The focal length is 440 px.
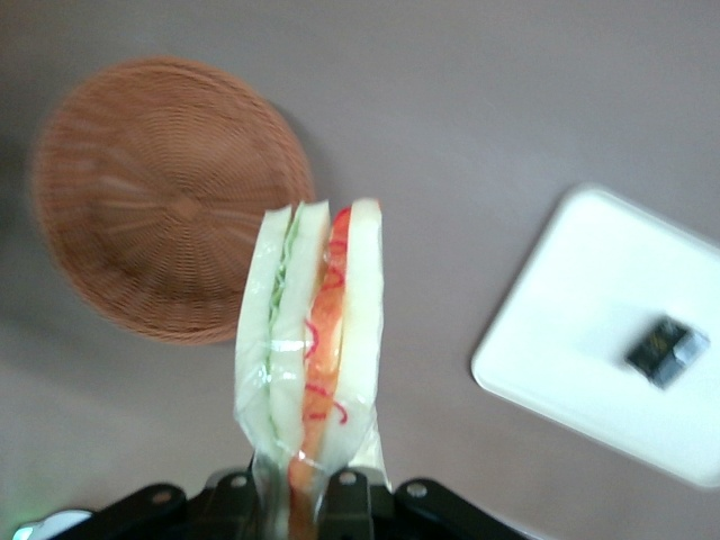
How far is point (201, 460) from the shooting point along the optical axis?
1.919 feet

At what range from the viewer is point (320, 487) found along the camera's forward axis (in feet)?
0.386

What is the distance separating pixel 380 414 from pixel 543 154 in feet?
1.199

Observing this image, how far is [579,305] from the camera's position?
1.671 feet

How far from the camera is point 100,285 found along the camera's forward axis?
1.608 feet

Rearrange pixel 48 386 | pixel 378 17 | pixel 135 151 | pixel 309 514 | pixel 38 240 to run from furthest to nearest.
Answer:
pixel 48 386, pixel 38 240, pixel 135 151, pixel 378 17, pixel 309 514

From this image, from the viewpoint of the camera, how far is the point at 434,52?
0.454 meters

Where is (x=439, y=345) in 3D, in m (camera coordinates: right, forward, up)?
(0.093, 0.533, -0.086)

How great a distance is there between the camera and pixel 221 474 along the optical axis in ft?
0.384

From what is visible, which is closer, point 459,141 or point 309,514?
point 309,514

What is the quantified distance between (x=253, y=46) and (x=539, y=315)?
0.438 meters

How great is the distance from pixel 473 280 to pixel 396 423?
209 millimetres

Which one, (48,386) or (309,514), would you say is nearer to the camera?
(309,514)

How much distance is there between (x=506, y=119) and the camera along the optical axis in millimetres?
467

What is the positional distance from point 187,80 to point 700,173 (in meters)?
0.546

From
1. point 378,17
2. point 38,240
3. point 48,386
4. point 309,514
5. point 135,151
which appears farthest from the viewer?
point 48,386

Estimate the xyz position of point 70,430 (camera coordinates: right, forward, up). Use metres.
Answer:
(-0.393, 0.582, -0.208)

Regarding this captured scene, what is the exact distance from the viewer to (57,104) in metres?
0.481

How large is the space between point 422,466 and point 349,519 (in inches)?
20.80

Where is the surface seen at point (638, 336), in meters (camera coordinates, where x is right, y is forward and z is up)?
(0.328, 0.516, -0.073)

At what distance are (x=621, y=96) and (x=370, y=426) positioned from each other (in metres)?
0.486

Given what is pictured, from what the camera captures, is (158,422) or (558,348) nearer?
(558,348)

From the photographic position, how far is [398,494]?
0.111 m
